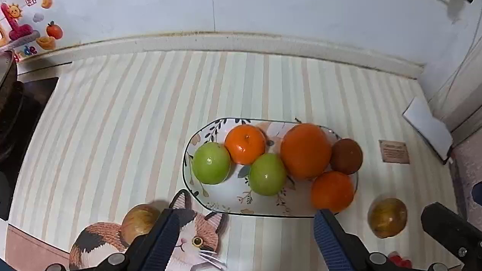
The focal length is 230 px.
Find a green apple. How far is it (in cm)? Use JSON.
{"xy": [267, 172], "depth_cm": 31.9}
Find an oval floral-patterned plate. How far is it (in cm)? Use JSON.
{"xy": [232, 196], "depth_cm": 35.4}
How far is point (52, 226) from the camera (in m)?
0.315
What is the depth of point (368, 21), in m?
0.406
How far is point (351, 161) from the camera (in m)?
0.323
